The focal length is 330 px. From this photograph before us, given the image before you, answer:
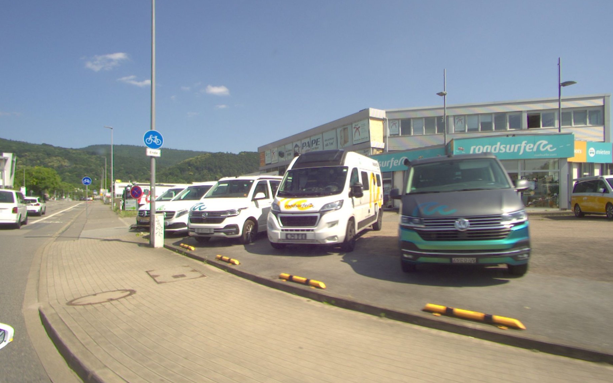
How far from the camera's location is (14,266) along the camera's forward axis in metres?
7.43

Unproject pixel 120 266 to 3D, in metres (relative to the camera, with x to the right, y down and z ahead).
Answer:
(-4.19, 1.62, 7.33)

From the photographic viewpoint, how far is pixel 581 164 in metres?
21.6

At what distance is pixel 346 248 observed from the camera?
7526 mm

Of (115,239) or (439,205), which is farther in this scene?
(115,239)

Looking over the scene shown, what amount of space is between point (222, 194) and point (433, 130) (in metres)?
33.4

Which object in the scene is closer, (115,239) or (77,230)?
(115,239)

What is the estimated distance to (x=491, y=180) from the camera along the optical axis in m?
6.38

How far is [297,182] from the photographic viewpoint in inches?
373

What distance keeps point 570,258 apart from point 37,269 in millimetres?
10674

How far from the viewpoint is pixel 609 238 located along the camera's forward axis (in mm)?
7776

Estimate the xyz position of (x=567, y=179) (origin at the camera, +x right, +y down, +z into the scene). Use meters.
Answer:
(15.16, -0.66, 19.22)

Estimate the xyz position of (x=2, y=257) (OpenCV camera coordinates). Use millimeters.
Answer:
(-7990, 1678, 8560)

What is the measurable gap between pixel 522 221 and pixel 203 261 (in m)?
6.19

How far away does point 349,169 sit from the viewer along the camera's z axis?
26.6 feet

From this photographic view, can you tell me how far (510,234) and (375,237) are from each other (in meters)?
5.25

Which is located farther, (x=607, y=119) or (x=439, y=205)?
(x=607, y=119)

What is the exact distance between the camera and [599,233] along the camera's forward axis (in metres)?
9.07

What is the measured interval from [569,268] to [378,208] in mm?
6163

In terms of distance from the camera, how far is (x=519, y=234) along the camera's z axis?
4.53 meters

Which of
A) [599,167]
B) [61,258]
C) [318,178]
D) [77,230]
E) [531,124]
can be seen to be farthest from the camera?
[531,124]

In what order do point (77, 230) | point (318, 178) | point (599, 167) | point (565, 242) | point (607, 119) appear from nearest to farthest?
point (565, 242) → point (318, 178) → point (77, 230) → point (599, 167) → point (607, 119)

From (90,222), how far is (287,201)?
1877 centimetres
